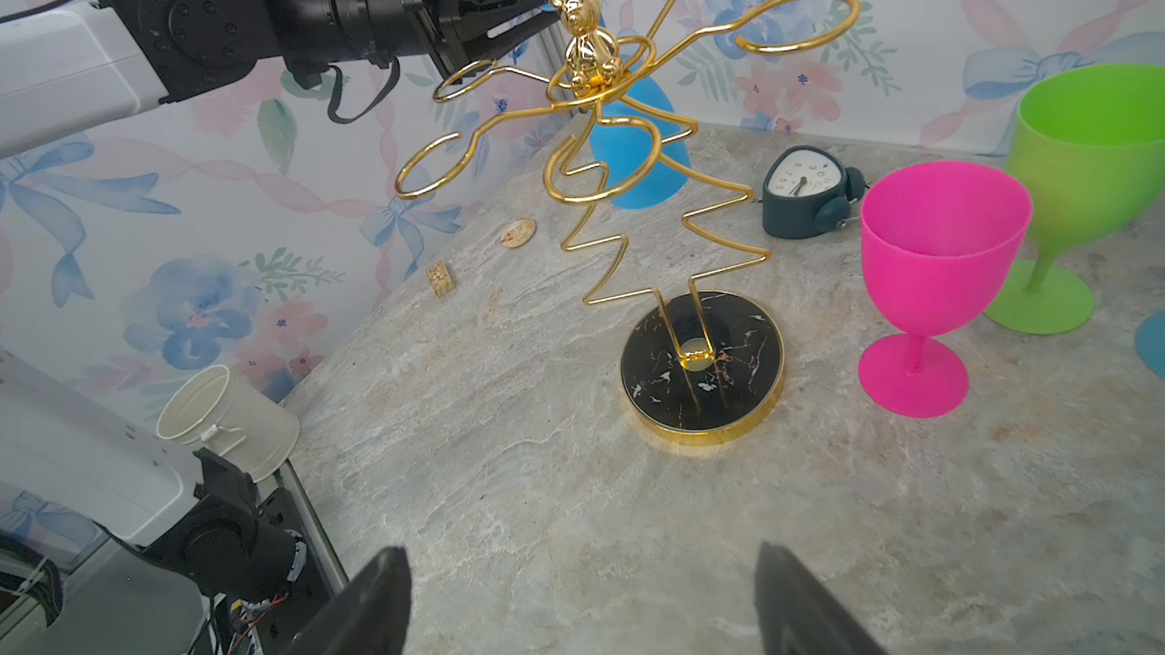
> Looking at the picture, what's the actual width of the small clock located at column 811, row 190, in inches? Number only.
3.6
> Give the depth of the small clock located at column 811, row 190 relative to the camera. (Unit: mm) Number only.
499
